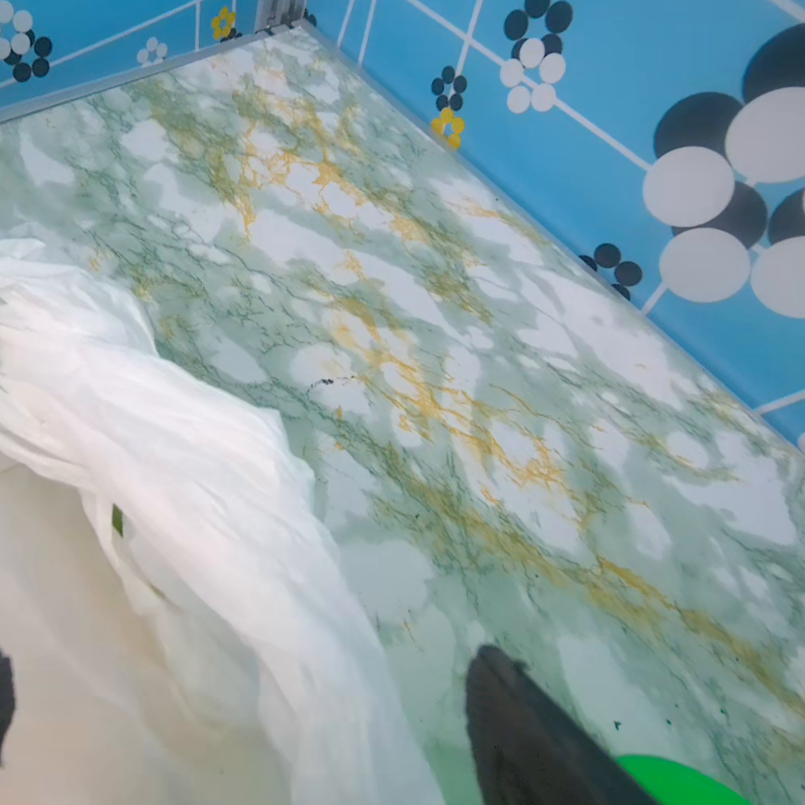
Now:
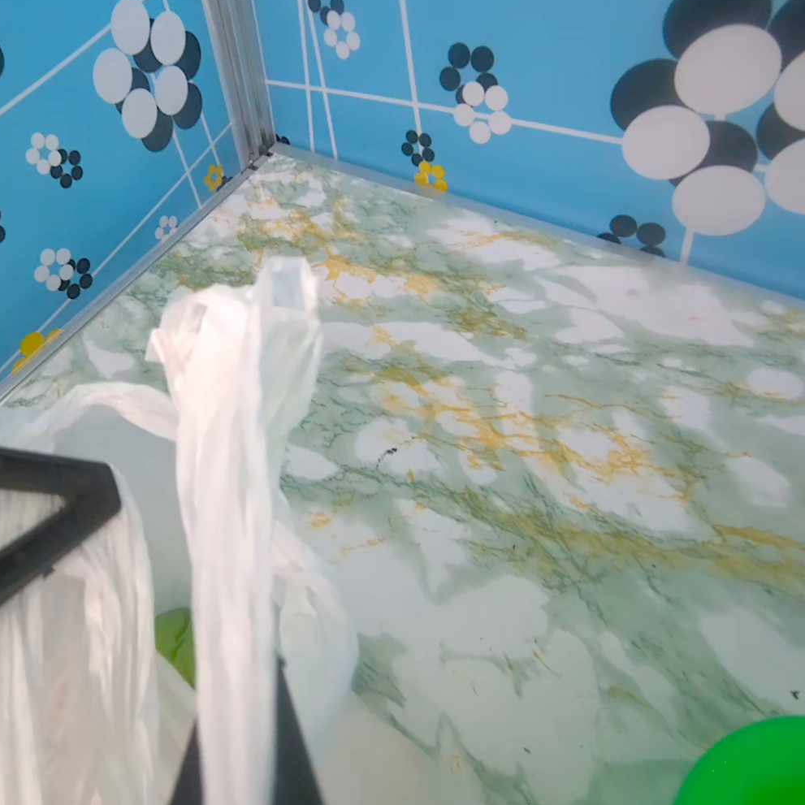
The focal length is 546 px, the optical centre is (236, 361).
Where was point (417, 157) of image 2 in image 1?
[443, 100]
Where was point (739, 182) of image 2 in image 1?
[732, 254]
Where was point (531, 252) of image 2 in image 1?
[520, 243]
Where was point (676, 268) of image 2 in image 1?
[637, 315]
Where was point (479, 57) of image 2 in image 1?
[557, 13]
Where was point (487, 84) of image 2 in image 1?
[551, 48]
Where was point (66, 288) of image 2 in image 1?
[14, 64]
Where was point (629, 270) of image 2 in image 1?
[601, 298]
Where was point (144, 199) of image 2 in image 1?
[139, 4]
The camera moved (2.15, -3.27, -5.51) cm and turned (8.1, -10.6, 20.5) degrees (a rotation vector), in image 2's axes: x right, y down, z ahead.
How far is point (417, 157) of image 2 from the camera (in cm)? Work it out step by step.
In image 1: (443, 100)
Lens distortion: small, but non-square pixels can throw off triangulation
Estimated depth ≈ 57.6 cm
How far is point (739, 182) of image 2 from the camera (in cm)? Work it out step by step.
In image 1: (732, 254)
Lens distortion: small, but non-square pixels can throw off triangulation
Estimated depth ≈ 39.9 cm
